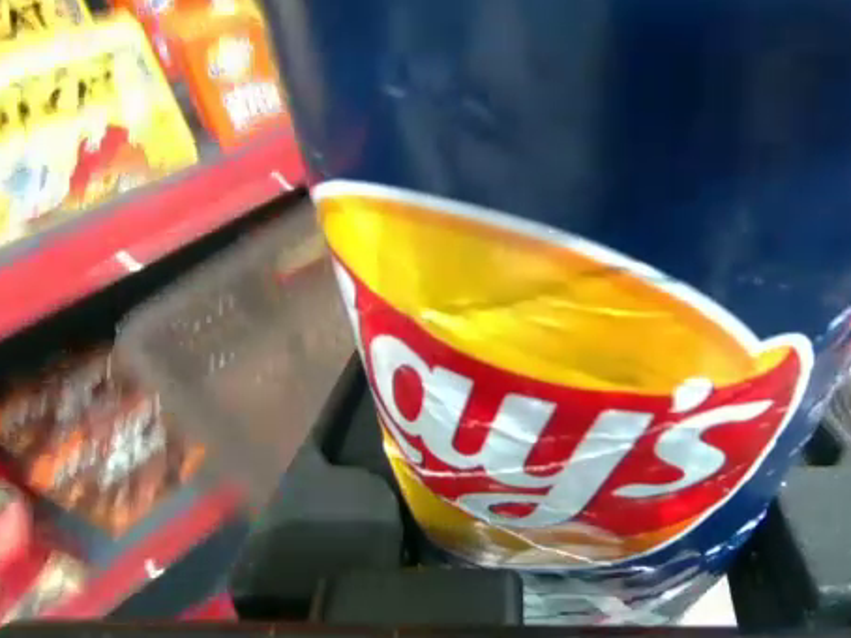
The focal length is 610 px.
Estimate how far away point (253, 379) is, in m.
0.503
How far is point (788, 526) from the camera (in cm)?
7.4
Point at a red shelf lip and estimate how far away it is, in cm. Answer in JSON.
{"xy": [0, 301], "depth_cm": 40.3}
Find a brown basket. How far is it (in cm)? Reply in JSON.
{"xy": [233, 344], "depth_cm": 50.4}
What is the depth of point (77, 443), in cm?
63.7
